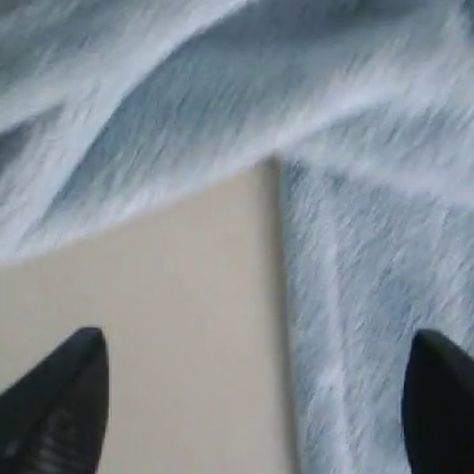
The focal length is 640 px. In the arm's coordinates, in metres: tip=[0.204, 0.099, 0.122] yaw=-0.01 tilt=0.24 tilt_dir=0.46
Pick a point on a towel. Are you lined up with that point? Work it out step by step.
Towel: pixel (436, 257)
Going straight down, the gripper lands at: (185, 206)
Offset right in the picture ~ 0.105 m
Offset up in the picture ~ -0.026 m
Picture right, in the arm's axes = (cos(yaw), sin(yaw)) = (cos(-0.01), sin(-0.01)) = (1.000, -0.010)
Picture up, in the arm's axes = (-sin(yaw), cos(yaw)) = (0.010, 1.000)
Move = offset right * picture right + offset up * picture up = 0.105 * (1.000, -0.010) + (-0.026) * (0.010, 1.000) = (0.105, -0.027) m
Goal = tip + move = (0.204, 0.099) + (0.105, -0.027) = (0.309, 0.072) m
Distance to move = sqrt(0.105**2 + (-0.027)**2) = 0.108 m
Lined up (within 0.02 m)? 0.108 >= 0.02, so no
